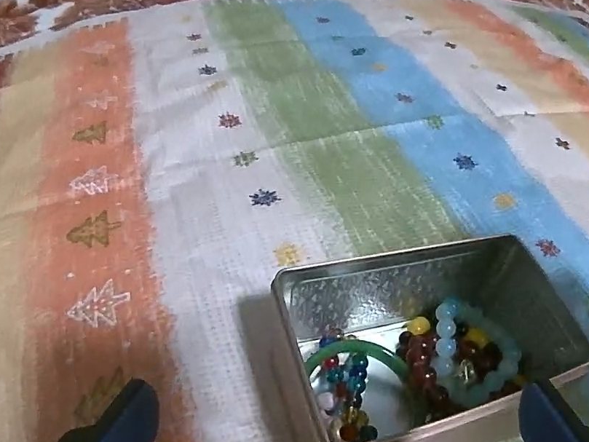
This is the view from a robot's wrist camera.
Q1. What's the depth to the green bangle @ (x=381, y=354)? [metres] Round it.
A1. 0.24

